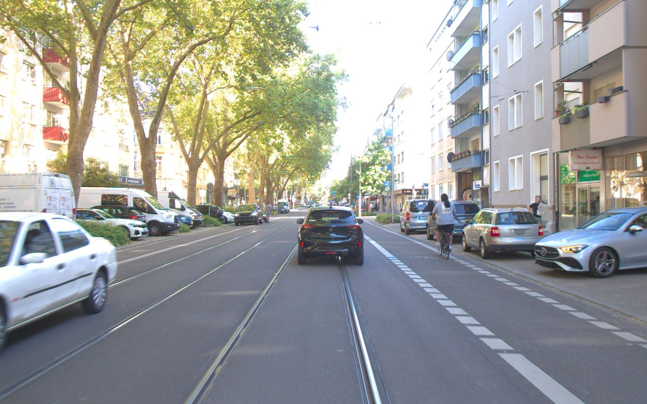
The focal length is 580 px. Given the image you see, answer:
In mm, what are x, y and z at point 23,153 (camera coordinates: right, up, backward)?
(-20908, 3211, -40639)

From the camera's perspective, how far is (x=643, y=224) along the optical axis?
1433 cm

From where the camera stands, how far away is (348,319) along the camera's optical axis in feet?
25.5

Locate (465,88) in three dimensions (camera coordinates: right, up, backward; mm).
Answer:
(10594, 8087, -42778)

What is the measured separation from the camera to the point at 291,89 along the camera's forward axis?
4632 centimetres

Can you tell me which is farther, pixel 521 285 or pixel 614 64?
pixel 614 64

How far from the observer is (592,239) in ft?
41.0

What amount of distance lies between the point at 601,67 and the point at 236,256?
1521 centimetres

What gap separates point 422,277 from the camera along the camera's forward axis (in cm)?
1263

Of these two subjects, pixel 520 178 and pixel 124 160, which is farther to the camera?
pixel 124 160

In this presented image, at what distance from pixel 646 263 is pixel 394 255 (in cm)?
715

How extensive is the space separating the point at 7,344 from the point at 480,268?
11371 millimetres

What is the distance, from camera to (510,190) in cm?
3373

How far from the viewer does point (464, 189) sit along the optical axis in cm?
4755

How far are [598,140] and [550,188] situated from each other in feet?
33.2

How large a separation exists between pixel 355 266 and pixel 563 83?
47.6 ft

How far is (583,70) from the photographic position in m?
21.7

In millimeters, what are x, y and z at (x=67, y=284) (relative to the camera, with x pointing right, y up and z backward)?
(-3151, -965, -7176)

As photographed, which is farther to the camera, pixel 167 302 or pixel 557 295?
pixel 557 295

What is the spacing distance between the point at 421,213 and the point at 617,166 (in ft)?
37.6

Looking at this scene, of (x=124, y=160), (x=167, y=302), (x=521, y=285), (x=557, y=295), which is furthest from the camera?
(x=124, y=160)

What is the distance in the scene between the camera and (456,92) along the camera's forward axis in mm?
45664

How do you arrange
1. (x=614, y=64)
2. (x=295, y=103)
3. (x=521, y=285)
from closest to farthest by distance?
(x=521, y=285)
(x=614, y=64)
(x=295, y=103)
